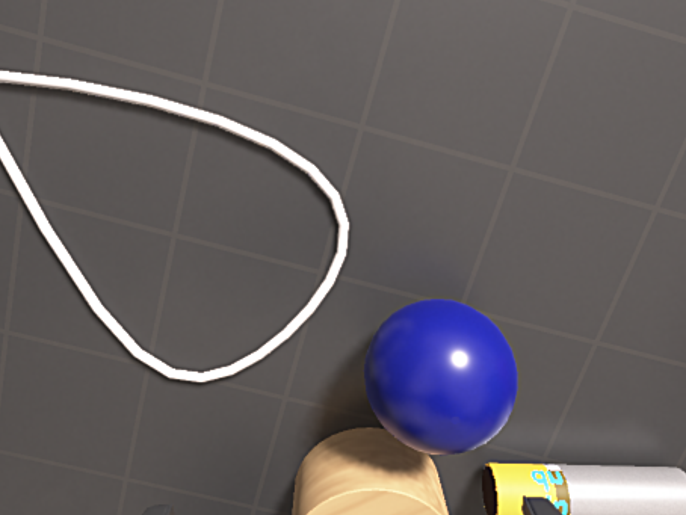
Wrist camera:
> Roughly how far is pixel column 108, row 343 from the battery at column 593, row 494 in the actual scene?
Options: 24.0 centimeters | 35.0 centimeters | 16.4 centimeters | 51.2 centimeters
16.4 centimeters
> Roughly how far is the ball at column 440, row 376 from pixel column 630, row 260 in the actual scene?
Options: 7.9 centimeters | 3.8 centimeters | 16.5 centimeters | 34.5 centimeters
7.9 centimeters
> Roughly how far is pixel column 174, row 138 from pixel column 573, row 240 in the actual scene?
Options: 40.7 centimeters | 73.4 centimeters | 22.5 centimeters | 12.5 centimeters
12.5 centimeters
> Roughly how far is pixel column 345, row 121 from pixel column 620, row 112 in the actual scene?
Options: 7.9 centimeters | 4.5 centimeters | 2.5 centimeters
7.9 centimeters
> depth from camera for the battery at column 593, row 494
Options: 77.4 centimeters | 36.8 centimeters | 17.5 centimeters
17.5 centimeters
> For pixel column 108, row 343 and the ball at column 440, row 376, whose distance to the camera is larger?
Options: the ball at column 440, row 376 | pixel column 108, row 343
pixel column 108, row 343
